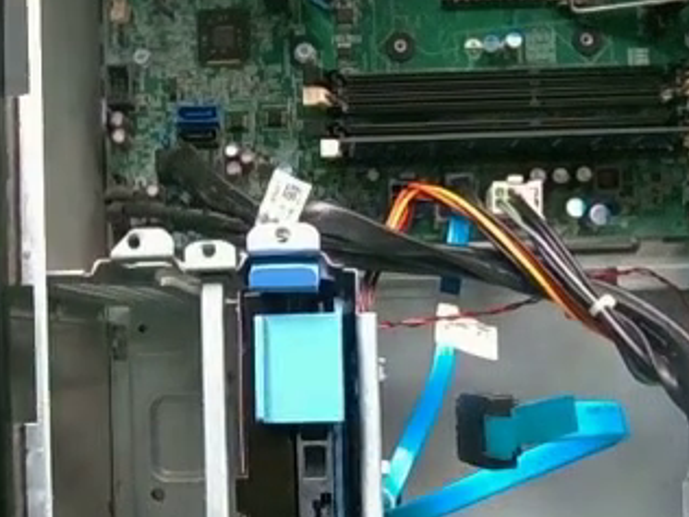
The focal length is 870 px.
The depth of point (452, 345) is 12 inches.
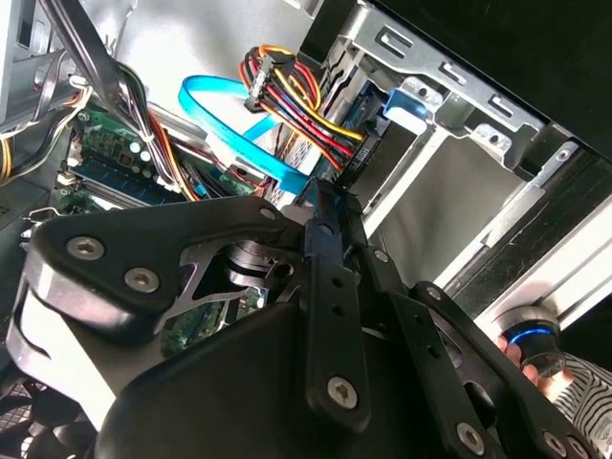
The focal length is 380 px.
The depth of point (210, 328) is 13 inches.
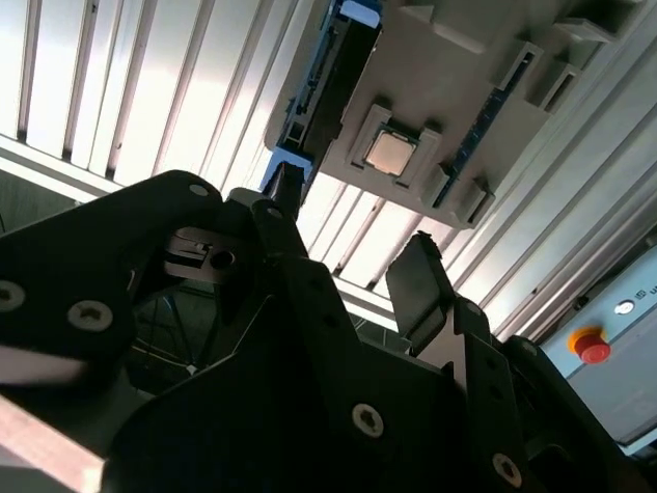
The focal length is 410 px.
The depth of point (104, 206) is 3 inches.
